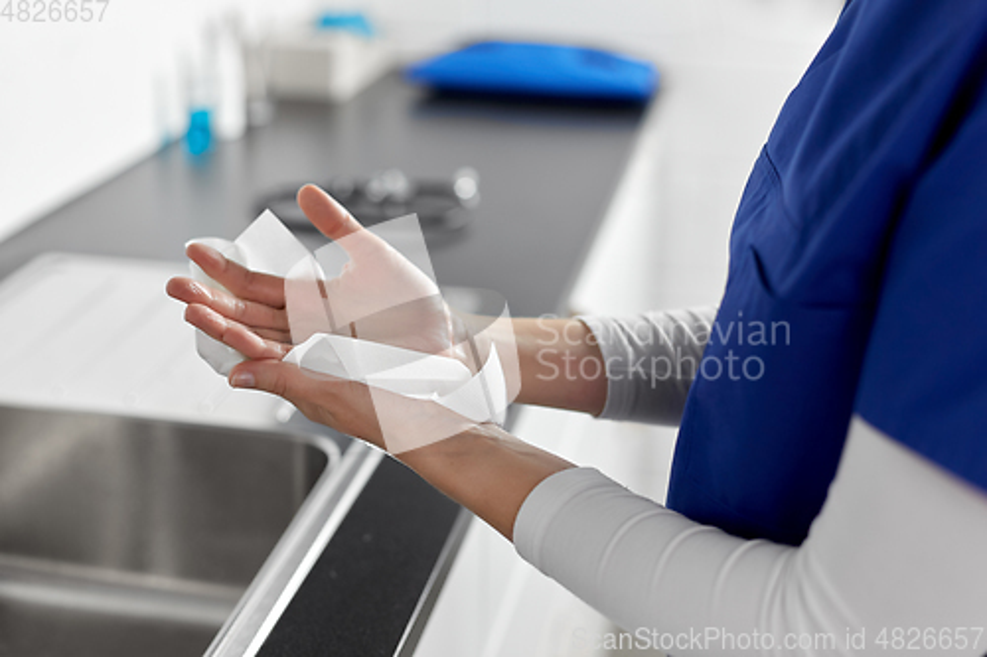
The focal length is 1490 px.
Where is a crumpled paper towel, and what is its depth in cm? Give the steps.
Pixel: (350, 350)
Edges: (196, 239), (504, 413)
Span in pixels = sqrt((504 - 196)^2 + (413 - 239)^2) = 354 px
True span: about 20.0 cm
Distance = focal length * true span / span in pixels = 1490 * 20.0 / 354 = 84.2 cm
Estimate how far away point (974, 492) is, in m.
0.637
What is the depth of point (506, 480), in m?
0.776
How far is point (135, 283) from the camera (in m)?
1.220
